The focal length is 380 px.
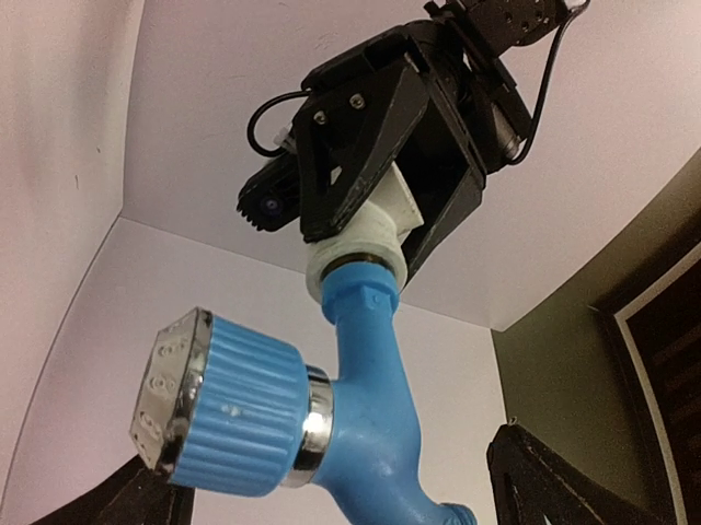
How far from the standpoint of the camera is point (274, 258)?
76.7 centimetres

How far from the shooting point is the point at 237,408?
6.3 centimetres

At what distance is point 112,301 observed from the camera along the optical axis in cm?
56.5

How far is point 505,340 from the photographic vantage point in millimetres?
1105

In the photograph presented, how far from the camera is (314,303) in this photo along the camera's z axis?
772 millimetres

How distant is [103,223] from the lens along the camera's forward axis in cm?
55.6

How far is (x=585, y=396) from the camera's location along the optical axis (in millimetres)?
1115

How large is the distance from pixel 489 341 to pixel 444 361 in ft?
0.606

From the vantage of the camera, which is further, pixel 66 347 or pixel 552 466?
pixel 66 347

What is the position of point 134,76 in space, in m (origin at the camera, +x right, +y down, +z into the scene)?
(-0.312, -0.280, 0.458)

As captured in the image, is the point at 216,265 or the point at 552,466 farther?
the point at 216,265

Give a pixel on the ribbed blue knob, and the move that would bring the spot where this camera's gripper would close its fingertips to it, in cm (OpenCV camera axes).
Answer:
[237, 411], offset (-2.1, -2.4, -3.1)

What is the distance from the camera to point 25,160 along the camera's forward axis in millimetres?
263

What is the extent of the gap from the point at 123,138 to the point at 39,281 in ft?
0.908

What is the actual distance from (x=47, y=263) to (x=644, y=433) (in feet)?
6.188

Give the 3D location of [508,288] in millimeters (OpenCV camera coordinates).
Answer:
(386, 58, 821)

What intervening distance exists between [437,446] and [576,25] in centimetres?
76.3

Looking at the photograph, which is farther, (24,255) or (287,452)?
(24,255)
